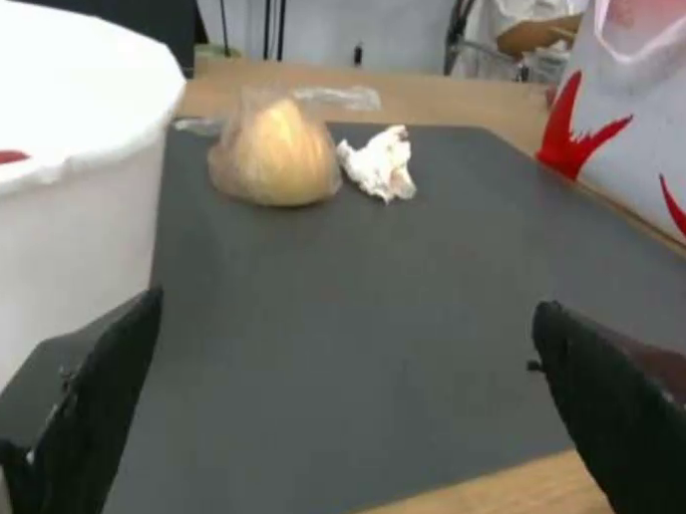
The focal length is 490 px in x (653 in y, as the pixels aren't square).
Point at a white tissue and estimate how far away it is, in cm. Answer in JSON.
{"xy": [377, 166], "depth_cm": 40.4}
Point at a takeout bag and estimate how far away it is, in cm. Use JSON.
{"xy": [669, 112], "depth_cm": 39.7}
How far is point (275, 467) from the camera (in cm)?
19.8
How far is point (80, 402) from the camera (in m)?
0.088
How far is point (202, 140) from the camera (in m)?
0.441
